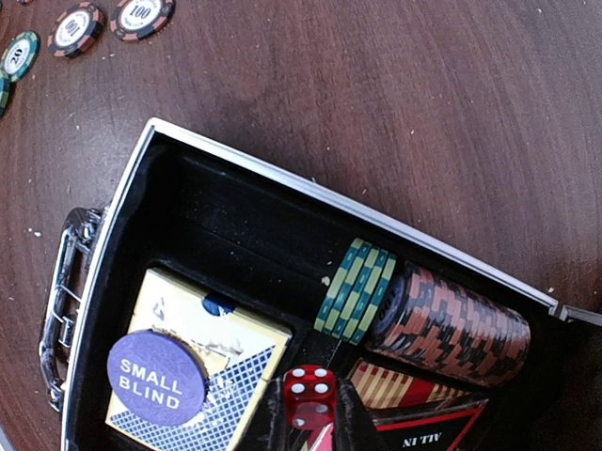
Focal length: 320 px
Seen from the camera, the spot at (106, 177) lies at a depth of 5.5 inches.
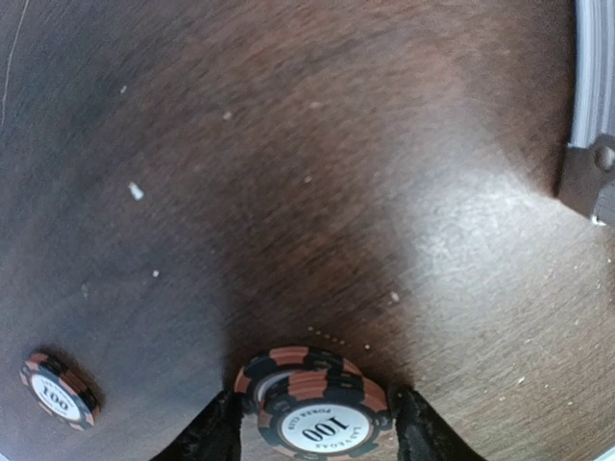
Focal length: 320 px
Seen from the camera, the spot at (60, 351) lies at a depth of 3.6 inches.
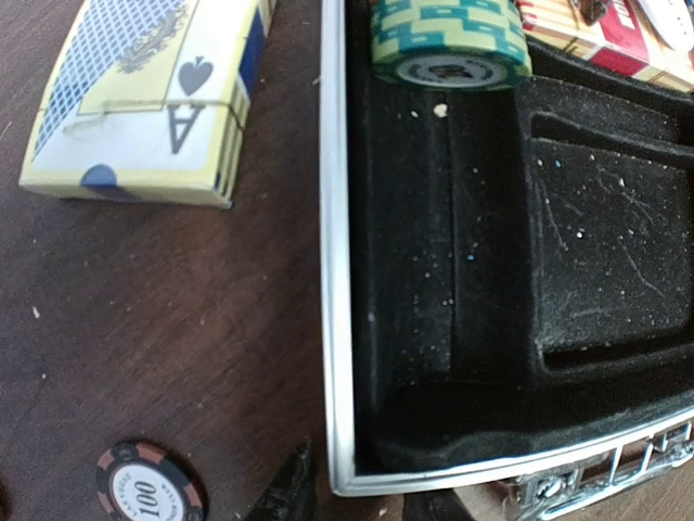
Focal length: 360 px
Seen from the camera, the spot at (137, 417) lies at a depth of 3.6 inches.
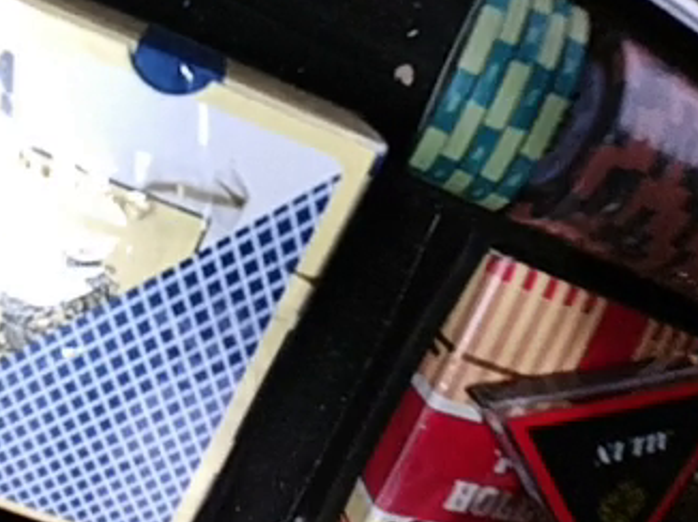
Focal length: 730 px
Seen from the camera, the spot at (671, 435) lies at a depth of 5.5 inches.
